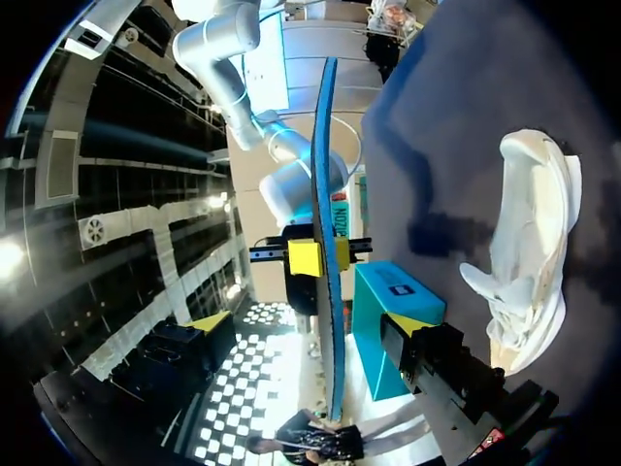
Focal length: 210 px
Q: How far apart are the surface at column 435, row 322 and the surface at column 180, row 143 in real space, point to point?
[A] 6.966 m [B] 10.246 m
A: [A]
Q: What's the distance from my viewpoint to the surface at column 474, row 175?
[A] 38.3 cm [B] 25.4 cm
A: [B]
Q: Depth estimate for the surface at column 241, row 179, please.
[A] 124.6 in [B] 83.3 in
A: [B]
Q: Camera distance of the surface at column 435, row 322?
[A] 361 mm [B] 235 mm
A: [A]
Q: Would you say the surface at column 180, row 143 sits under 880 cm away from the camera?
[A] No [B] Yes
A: [B]
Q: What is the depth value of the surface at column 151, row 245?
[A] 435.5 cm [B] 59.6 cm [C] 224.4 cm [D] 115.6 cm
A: [A]
